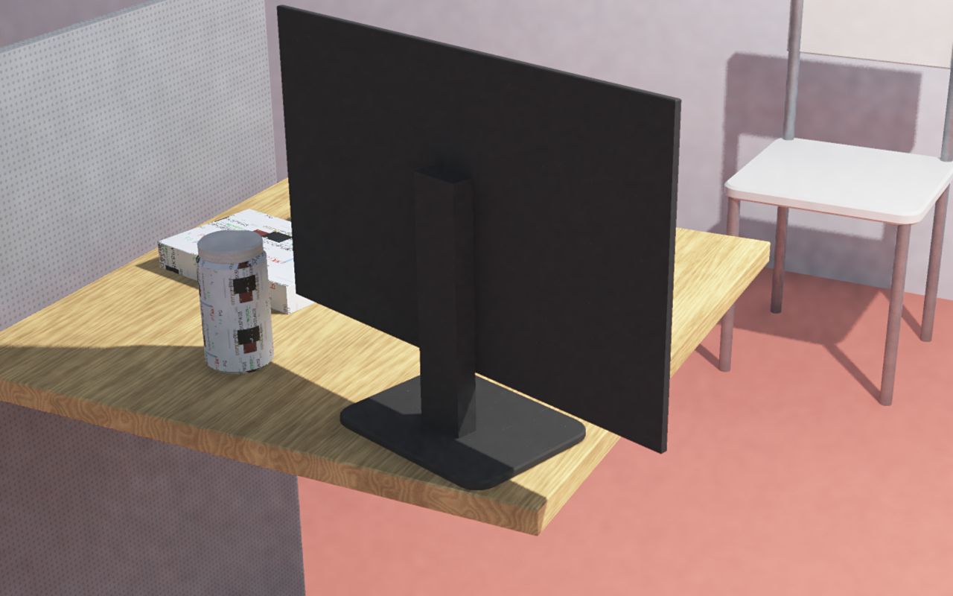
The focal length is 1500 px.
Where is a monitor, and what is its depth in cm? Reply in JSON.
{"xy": [484, 240], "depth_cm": 143.3}
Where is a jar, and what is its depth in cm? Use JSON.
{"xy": [234, 301], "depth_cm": 163.2}
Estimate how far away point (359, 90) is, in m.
1.504
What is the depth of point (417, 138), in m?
1.461
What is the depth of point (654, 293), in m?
1.292
